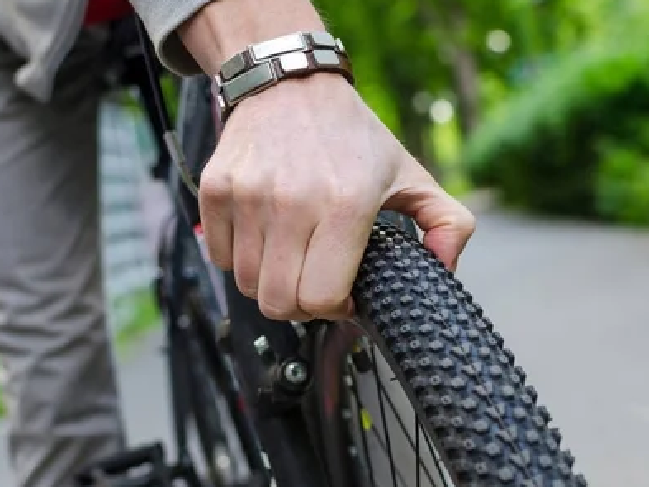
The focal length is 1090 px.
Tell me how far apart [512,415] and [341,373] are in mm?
495

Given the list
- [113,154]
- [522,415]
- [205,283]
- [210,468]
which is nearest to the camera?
[522,415]

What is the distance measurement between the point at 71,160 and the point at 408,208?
1.11 m

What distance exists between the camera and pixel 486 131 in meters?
16.9

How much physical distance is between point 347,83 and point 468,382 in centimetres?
32

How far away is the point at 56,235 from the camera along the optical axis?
2.00 metres

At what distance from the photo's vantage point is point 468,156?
60.5 ft

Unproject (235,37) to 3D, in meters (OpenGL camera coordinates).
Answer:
(-0.08, 0.20, -1.05)

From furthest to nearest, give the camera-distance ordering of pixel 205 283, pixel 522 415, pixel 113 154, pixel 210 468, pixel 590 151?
pixel 590 151 > pixel 113 154 > pixel 210 468 > pixel 205 283 > pixel 522 415

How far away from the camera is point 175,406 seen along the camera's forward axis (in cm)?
237

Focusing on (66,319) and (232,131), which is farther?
(66,319)

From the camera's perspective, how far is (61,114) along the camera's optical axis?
2005 millimetres

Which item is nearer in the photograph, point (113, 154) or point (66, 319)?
point (66, 319)

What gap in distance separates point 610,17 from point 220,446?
20626mm

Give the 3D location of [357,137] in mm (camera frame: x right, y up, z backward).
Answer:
(30, 94, -977)

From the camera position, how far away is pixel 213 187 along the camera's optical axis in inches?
39.1

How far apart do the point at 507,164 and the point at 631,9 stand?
7413 mm

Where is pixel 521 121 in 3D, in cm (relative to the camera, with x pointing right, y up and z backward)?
(244, 152, -1352)

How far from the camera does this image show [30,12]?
166 cm

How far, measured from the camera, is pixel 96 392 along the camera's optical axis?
2.08m

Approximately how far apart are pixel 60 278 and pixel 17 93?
339mm

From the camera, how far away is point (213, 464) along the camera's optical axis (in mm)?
2176

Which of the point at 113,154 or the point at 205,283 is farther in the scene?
the point at 113,154
